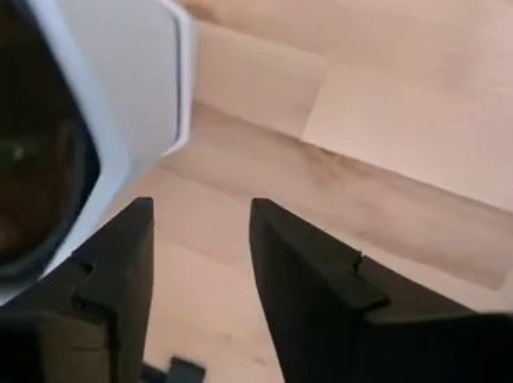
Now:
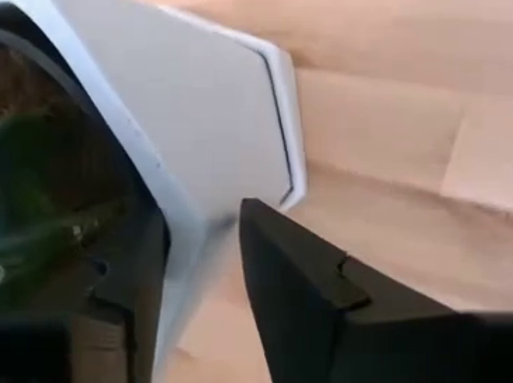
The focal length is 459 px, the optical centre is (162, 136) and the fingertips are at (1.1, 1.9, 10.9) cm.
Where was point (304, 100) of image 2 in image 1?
[202, 51]
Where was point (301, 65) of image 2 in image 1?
[205, 18]
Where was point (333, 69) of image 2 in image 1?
[231, 26]
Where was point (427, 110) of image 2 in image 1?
[301, 70]
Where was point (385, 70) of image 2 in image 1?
[273, 33]
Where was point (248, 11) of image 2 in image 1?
out of view
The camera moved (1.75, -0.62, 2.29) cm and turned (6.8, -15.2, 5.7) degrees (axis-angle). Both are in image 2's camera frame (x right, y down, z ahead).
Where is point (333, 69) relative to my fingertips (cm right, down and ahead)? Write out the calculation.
Same point in image 1: (231, 26)
Lens distortion: small
Corrected for the turn = (231, 26) rotated by (-6.8, 15.2, -5.7) degrees = (351, 64)
Parallax in x = 351 - 333 = 18 px
Pixels from centre = 351 - 162 = 189 px
Depth = (focal length · move right - pixels from centre · move ahead) / parallax = (459 · 1.75 - 189 · 2.29) / 18 = (803.25 - 432.81) / 18 = 370.44 / 18 = 20.6 cm
Right of the camera = (x - centre x) · depth / focal length = (333 - 162) · 20.6 / 459 = 7.7 cm
Down from the camera = (y - centre y) · depth / focal length = (69 - 136) · 20.6 / 459 = -3.0 cm
Offset = (right, down, depth) - fingertips = (7.7, -3.0, 20.6) - (1.1, 1.9, 10.9) = (6.6, -4.9, 9.7) cm
Between the fingers? no
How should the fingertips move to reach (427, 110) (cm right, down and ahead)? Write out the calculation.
Same point in image 1: (301, 70)
Lens distortion: small, but there's too little parallax to triangulate reliably
Depth ≈ 18.6 cm
Right of the camera ≈ 10.9 cm
Down from the camera ≈ -1.1 cm
Offset = (right, down, depth) - fingertips = (10.9, -1.1, 18.6) - (1.1, 1.9, 10.9) = (9.8, -3.0, 7.7) cm
Between the fingers? no
